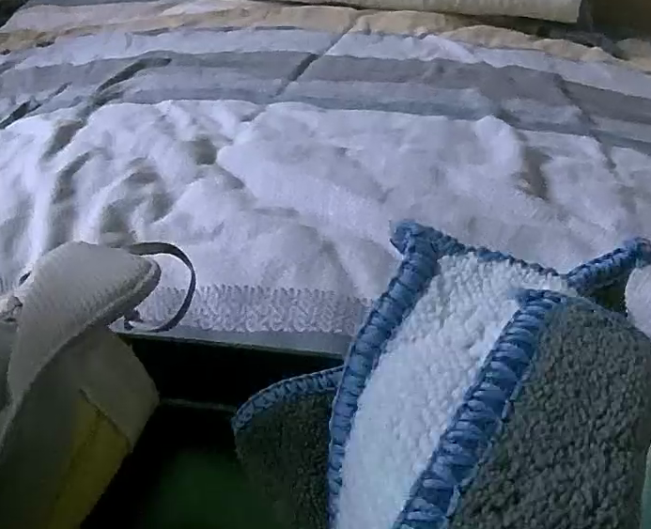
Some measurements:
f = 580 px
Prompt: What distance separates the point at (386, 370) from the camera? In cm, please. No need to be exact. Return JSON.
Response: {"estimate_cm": 9}

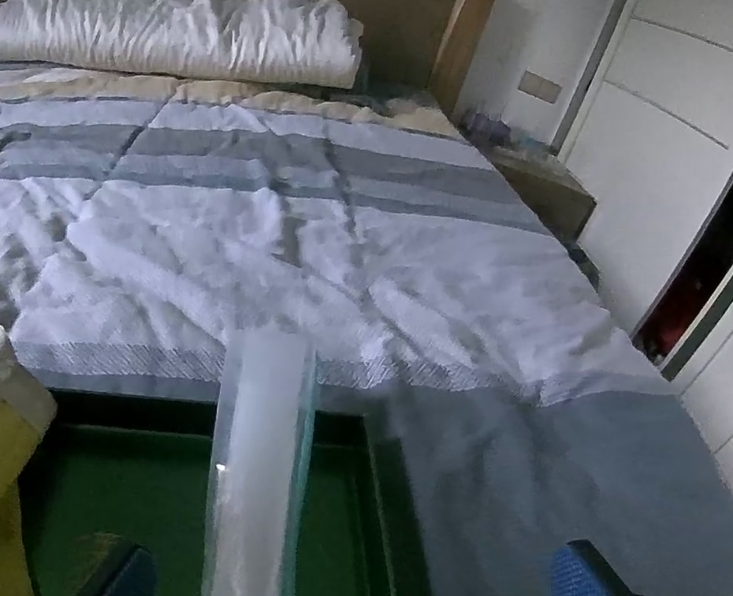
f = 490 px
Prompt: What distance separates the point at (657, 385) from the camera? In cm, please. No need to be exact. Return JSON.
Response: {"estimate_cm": 46}

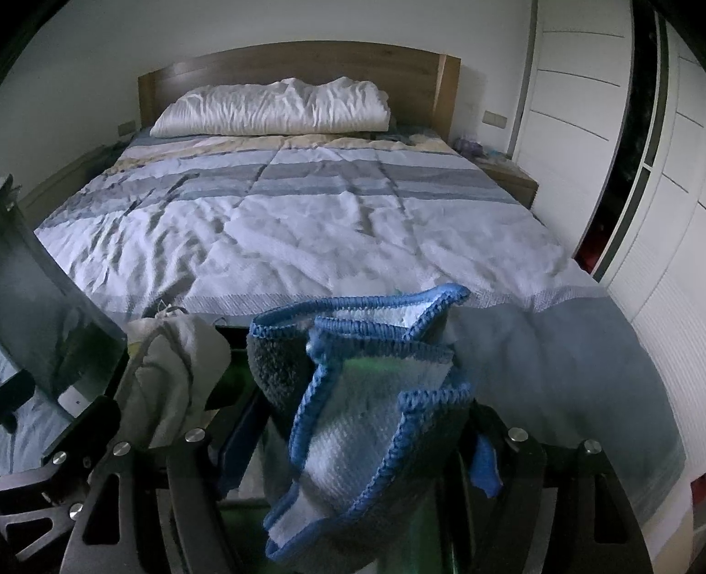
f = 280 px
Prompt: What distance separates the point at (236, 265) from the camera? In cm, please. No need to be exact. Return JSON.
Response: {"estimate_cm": 35}

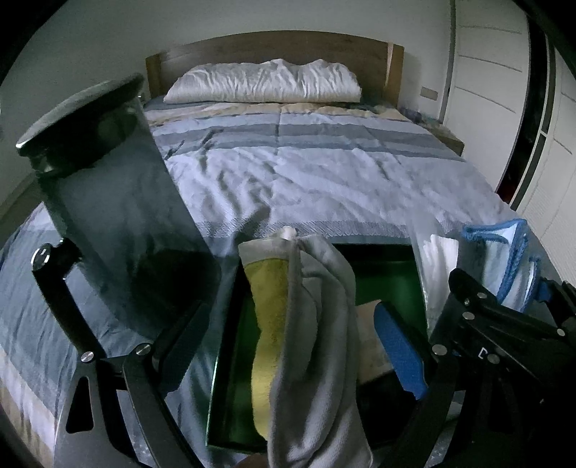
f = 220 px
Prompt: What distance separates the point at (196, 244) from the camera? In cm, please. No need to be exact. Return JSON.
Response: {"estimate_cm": 20}

